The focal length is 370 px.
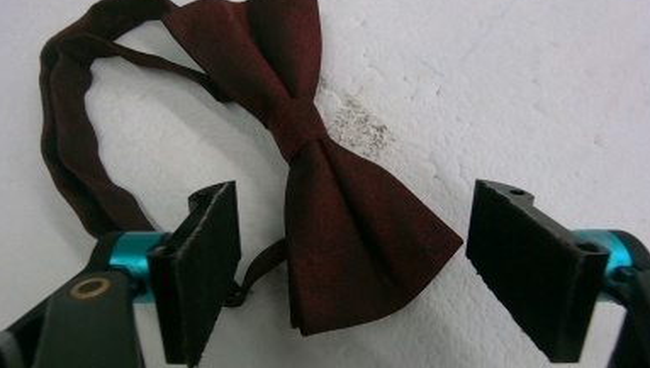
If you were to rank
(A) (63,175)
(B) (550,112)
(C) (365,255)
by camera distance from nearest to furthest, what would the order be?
(C) (365,255) < (A) (63,175) < (B) (550,112)

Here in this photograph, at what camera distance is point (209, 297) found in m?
0.077

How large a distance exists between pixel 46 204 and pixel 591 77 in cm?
20.9

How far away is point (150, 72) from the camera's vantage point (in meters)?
0.140

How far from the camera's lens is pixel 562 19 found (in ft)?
0.524

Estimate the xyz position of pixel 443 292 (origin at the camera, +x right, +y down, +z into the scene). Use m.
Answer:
(0.038, 0.035, 0.120)

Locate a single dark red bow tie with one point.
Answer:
(330, 192)

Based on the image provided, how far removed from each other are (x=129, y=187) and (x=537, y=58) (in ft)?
0.538

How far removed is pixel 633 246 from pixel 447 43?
0.107m

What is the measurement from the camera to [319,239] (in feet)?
0.291

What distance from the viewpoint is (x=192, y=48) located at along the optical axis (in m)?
0.115

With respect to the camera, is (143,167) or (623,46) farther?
(623,46)

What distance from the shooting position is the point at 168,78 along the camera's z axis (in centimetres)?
13.9

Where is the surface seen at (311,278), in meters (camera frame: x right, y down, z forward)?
(-0.003, 0.022, 0.086)

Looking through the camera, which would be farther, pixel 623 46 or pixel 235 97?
pixel 623 46

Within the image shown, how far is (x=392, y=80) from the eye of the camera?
14.5 centimetres

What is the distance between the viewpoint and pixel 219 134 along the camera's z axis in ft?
0.435

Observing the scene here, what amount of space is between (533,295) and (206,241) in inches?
2.65
